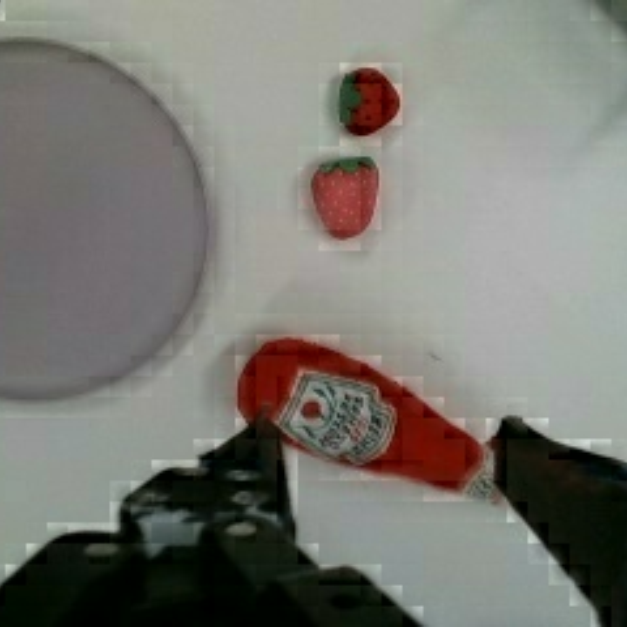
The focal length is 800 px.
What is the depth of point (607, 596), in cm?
13.5
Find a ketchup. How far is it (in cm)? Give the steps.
Location: (348, 416)
Endpoints: (355, 467), (393, 381)
Apparent size = sqrt((393 - 355)^2 + (467 - 381)^2) = 94 px
Physical size: about 6.2 cm
Distance = focal length * physical size / apparent size = 800 * 6.2 / 94 = 52.8 cm
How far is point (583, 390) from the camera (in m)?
0.563
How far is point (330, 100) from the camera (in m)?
0.563
